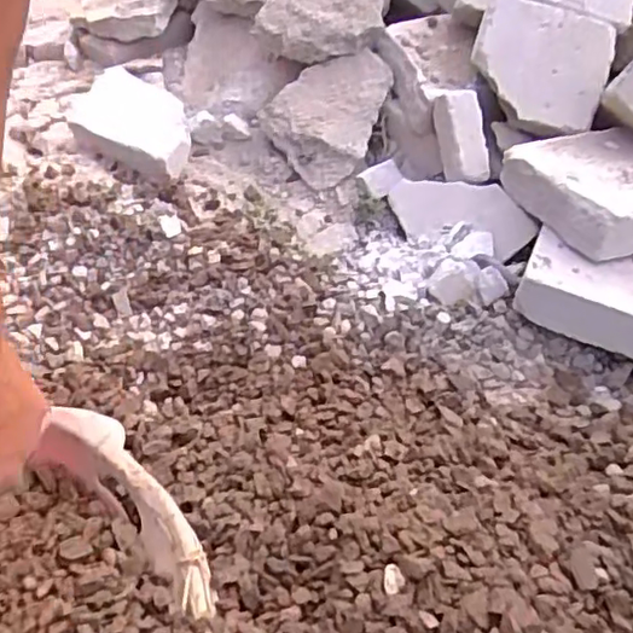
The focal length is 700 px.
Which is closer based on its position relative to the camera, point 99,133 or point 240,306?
point 240,306

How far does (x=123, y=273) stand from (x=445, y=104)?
0.539m

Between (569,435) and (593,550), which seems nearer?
(593,550)

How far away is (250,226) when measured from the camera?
1.090 metres

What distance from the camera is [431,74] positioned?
108.6 cm

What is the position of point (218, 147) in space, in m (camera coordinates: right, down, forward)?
(-0.168, -0.287, 1.181)

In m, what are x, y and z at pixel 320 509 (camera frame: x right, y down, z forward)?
(0.004, 0.180, 0.672)

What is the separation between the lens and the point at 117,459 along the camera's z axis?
716mm

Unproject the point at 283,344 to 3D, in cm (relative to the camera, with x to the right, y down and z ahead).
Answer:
(-4.5, 3.8, 95.5)

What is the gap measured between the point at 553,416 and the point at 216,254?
0.513 m

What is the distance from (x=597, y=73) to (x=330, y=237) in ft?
1.523

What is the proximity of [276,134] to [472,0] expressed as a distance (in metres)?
0.387

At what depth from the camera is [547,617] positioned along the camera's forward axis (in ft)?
1.832

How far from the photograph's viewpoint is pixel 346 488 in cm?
70.0

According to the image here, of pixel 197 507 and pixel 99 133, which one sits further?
pixel 99 133

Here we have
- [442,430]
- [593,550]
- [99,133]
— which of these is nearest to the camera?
[593,550]

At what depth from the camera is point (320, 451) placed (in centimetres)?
78.1

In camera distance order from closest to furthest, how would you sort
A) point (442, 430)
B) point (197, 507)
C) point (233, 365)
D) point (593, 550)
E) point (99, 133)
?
point (593, 550)
point (197, 507)
point (442, 430)
point (233, 365)
point (99, 133)

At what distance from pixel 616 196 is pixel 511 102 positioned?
21.4 cm

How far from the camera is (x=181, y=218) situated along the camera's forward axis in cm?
107.1

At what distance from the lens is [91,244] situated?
1.028 meters

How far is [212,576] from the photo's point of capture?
0.650 metres
